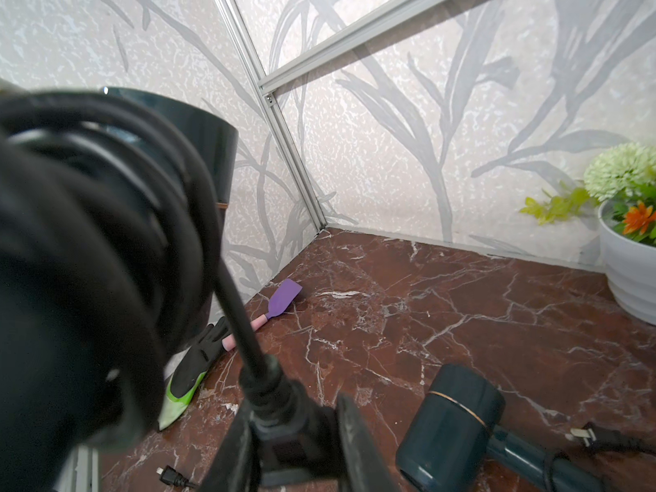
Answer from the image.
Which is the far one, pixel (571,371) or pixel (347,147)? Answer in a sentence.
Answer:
Of pixel (571,371) and pixel (347,147), the more distant from the viewpoint is pixel (347,147).
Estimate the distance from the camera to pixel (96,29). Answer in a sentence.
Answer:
The range from the camera to pixel (96,29) is 470 mm.
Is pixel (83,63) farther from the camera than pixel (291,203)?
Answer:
no
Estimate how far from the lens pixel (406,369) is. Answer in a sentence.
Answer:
The depth at pixel (406,369) is 412 mm.
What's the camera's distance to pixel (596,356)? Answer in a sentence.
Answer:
Pixel (596,356) is at a depth of 354 mm.
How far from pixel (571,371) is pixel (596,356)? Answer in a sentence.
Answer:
The distance of pixel (596,356) from pixel (571,371) is about 33 mm.
